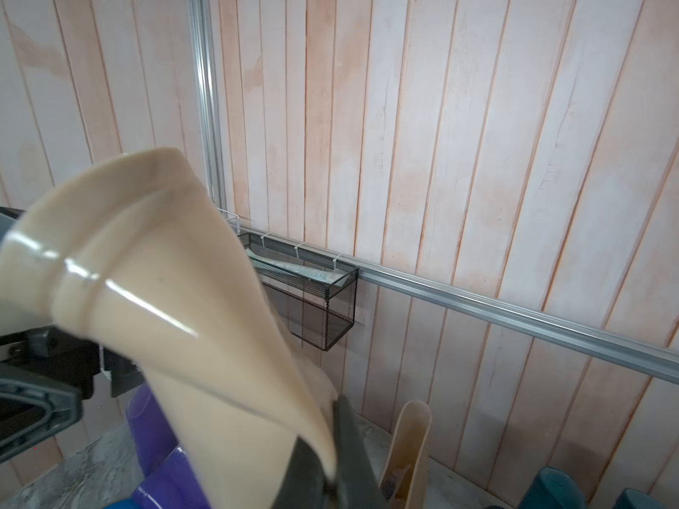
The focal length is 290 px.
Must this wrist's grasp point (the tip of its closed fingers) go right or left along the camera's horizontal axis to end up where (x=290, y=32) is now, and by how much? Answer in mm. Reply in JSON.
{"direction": "left", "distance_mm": 101}

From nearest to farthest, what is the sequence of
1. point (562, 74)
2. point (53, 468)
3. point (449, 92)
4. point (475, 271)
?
point (562, 74) → point (449, 92) → point (475, 271) → point (53, 468)

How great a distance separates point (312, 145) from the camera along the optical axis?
0.64 metres

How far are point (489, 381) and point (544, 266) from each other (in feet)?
0.78

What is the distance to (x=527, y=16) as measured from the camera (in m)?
0.40

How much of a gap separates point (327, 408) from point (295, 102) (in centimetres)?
66.4

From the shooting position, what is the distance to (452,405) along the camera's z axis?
61.9 centimetres

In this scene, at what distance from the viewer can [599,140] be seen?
0.40 meters

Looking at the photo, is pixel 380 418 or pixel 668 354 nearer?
pixel 668 354

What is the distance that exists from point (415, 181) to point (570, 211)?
23.9 cm

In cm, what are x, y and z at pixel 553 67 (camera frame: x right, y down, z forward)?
(29.5, -24.1, 40.0)

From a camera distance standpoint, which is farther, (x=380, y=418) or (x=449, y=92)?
(x=380, y=418)

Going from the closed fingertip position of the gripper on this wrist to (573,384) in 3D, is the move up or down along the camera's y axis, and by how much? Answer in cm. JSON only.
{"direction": "down", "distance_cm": 15.1}

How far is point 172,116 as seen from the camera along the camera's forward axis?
66.2 cm

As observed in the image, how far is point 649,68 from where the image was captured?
35.8 cm

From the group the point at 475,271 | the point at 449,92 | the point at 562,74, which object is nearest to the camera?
the point at 562,74

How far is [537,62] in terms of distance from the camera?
407mm

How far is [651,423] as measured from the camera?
1.446 ft

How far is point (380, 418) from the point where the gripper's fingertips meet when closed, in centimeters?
74.0

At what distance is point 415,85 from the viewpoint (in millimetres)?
495

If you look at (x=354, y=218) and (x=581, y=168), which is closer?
(x=581, y=168)

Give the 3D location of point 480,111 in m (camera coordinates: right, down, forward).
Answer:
(0.223, -0.213, 0.459)

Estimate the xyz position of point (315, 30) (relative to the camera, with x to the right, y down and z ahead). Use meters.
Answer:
(-0.048, -0.417, 0.562)

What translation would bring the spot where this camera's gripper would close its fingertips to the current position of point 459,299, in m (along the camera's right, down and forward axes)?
(0.219, 0.027, 0.430)

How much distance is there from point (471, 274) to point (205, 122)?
28.04 inches

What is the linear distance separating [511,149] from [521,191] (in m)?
0.06

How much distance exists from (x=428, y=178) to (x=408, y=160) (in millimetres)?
50
